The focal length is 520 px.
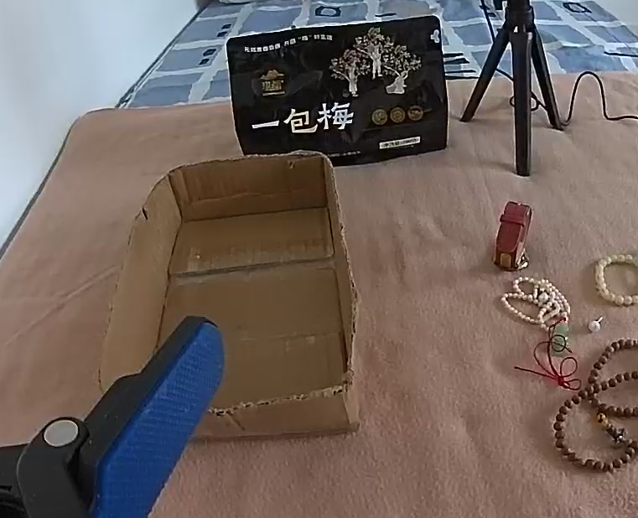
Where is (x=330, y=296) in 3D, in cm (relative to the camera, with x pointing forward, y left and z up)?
(42.8, -0.9, -3.1)

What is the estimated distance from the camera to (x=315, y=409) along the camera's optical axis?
0.307 m

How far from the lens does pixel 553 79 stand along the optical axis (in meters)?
0.679

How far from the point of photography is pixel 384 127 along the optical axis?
1.821 ft

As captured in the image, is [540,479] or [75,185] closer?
[540,479]

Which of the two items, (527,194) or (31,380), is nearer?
(31,380)

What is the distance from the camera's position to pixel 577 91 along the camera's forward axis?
2.120 feet

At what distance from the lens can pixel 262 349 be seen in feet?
1.304

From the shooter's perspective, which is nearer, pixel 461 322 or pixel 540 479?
pixel 540 479

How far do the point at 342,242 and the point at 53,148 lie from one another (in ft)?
1.636

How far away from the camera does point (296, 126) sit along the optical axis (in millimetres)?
555

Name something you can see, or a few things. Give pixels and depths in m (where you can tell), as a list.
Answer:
- cream bead bracelet [623,278]
- long brown bead necklace [606,416]
- open cardboard box [254,295]: 0.441 m
- red watch [514,232]: 0.397 m
- black snack bag [338,88]: 0.542 m
- green pendant [559,339]: 0.364 m

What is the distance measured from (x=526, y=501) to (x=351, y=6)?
1073mm

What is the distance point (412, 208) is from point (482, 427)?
0.247 metres

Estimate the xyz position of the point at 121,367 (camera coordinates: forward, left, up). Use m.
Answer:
(0.350, 0.144, -0.081)

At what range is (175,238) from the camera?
501 mm

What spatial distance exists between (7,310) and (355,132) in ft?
1.399

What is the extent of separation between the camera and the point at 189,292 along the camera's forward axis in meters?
0.451
